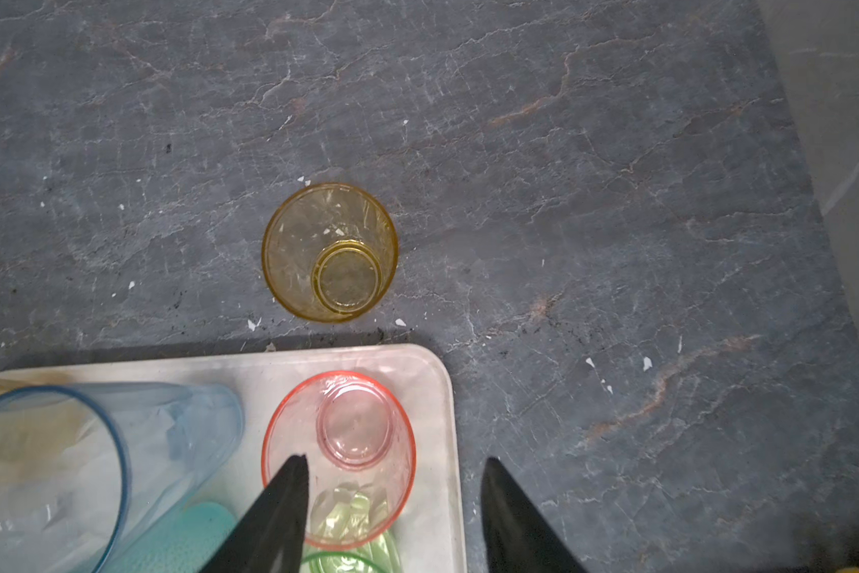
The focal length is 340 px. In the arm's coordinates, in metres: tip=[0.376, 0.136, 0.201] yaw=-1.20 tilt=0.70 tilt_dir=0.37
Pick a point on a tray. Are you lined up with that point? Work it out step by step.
Tray: pixel (406, 368)
Spot straight below the gripper: (398, 401)
Error right in the picture ≈ 0.006 m
Error up in the picture ≈ 0.024 m
Picture right, in the arm's axes = (cos(yaw), sin(yaw)) = (cos(-1.20), sin(-1.20)) = (0.362, -0.932)
Picture up, in the arm's axes = (-sin(yaw), cos(yaw)) = (0.932, 0.362)
Move = error right · picture right + error up · picture up = 0.006 · (0.362, -0.932) + 0.024 · (0.932, 0.362) = (0.025, 0.003) m
New position = tip + move = (0.376, 0.136) + (0.025, 0.003) = (0.401, 0.139) m
Length of the move = √(0.025² + 0.003²) = 0.025 m
Lined up (within 0.02 m)? 0.025 ≥ 0.02, so no
